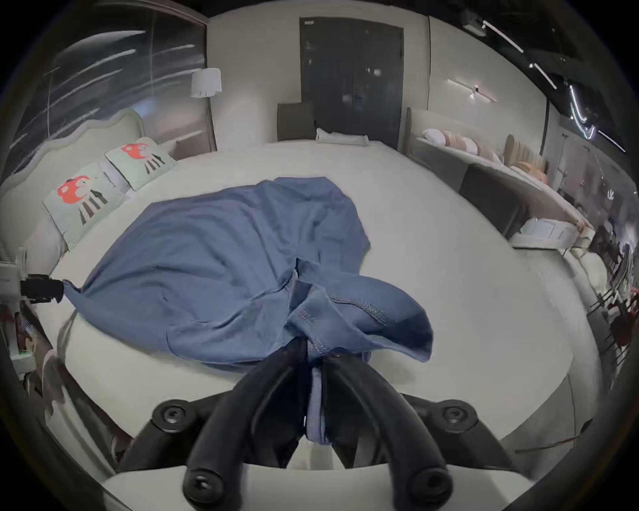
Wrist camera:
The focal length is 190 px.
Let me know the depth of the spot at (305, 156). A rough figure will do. 74 cm
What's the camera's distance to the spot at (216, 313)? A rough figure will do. 19 cm
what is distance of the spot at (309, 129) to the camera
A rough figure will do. 164 cm
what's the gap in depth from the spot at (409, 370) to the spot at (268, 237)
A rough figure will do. 15 cm
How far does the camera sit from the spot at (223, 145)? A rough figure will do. 230 cm
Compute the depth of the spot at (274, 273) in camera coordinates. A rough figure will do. 24 cm
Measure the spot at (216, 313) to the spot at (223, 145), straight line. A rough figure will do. 302 cm
